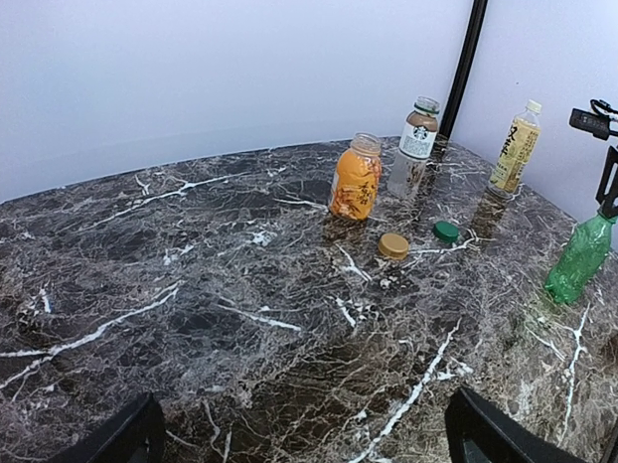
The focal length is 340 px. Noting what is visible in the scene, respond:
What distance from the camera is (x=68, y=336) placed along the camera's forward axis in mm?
255

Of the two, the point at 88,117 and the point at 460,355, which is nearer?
the point at 460,355

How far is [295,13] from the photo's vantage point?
54.0cm

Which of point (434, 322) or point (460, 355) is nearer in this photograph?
point (460, 355)

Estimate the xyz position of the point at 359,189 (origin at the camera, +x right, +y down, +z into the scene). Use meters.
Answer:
(0.066, -0.055, 0.441)

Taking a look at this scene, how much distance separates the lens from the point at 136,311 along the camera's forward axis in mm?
297

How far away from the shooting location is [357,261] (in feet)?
1.345

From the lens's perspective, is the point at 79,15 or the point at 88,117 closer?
the point at 79,15

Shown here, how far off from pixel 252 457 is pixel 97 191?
17.00 inches

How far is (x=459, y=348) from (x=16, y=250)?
1.762 feet

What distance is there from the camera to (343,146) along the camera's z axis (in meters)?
0.705

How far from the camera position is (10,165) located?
1.295 feet

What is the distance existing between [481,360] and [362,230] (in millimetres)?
234

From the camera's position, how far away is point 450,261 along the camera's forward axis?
0.439 meters

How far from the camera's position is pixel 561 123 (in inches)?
26.87

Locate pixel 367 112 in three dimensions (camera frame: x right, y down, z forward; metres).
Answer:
(0.141, -0.285, 0.780)

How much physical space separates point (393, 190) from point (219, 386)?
42.3 cm

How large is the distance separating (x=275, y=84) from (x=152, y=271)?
433 mm

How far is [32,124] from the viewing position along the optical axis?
38.9 cm

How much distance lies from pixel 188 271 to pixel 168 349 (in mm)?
101

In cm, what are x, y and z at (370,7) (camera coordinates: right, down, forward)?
(13.3, -47.4, 60.9)

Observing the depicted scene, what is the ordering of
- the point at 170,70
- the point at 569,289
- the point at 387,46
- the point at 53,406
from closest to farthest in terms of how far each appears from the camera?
the point at 53,406 < the point at 569,289 < the point at 170,70 < the point at 387,46

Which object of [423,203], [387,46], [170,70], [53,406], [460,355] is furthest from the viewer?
[387,46]
